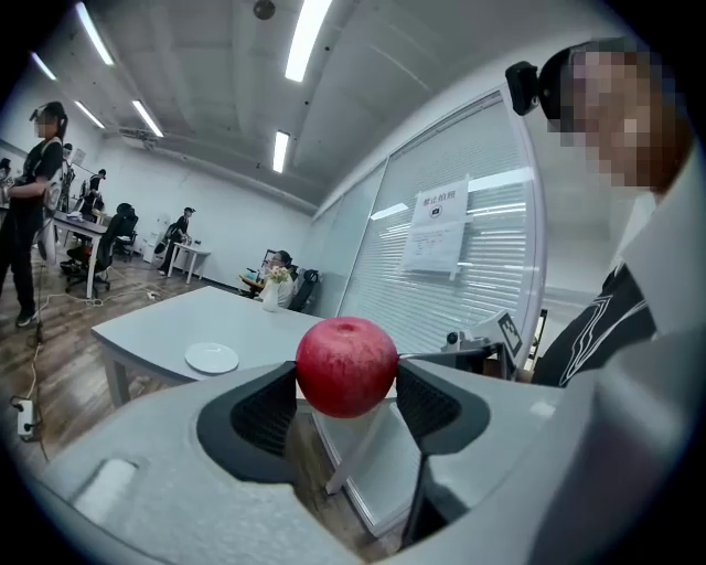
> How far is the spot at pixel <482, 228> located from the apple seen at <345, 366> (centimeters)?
Looks like 71.3 centimeters.
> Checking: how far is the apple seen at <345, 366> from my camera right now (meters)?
The apple seen at <345, 366> sits about 0.077 meters away.
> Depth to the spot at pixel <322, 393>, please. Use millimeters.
Close to 76 millimeters.
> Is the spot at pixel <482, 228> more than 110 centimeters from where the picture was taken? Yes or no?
No
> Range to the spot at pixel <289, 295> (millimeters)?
It's roughly 1778 millimeters from the lens.
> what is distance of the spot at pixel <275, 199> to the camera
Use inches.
Close to 163.6 inches.
